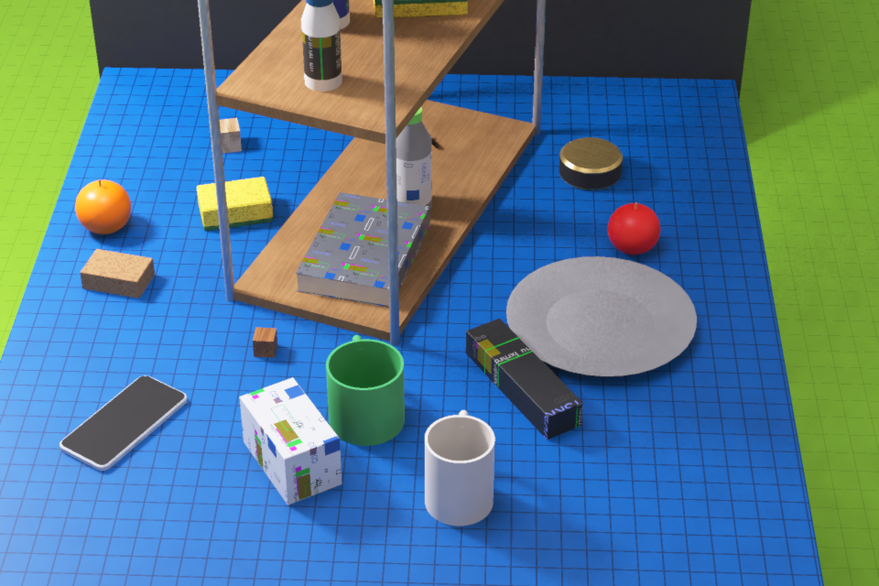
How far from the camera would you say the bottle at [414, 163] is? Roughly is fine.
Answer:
228 cm
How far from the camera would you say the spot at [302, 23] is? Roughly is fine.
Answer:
200 cm
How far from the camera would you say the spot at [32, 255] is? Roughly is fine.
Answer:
362 cm
